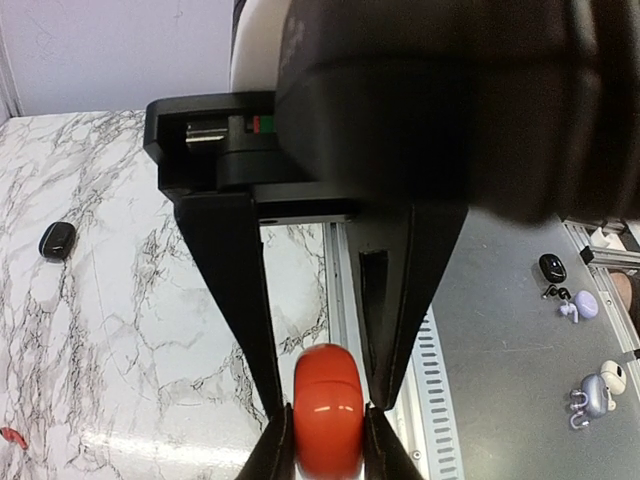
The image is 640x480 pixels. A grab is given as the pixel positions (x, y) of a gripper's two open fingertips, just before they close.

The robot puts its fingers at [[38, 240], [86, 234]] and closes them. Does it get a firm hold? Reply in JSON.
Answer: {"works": true}

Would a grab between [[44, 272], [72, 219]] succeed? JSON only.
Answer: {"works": true}

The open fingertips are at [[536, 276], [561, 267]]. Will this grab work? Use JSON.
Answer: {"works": true}

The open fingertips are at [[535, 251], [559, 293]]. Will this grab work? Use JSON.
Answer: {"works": true}

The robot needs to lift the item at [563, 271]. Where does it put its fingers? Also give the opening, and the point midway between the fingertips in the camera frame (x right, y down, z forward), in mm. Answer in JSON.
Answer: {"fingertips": [[535, 250], [560, 295]], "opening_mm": 89, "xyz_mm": [357, 40, 463]}

